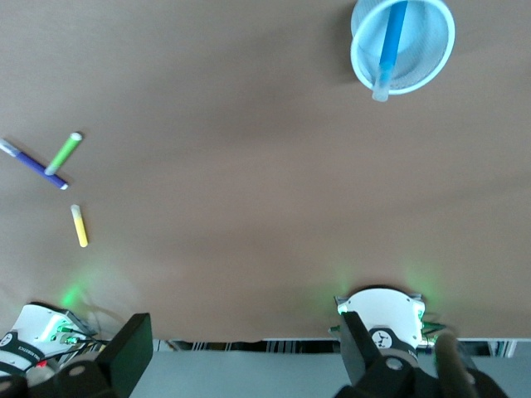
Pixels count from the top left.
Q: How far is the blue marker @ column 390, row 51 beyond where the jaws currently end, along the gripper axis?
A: 179 millimeters from the fingertips.
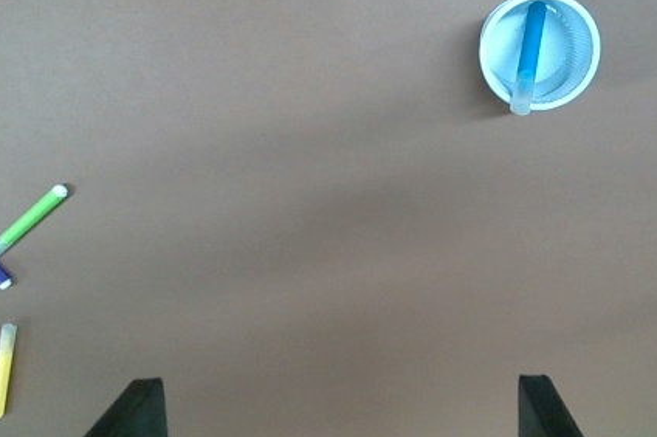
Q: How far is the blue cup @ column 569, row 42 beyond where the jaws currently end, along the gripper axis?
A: 385 millimeters from the fingertips.
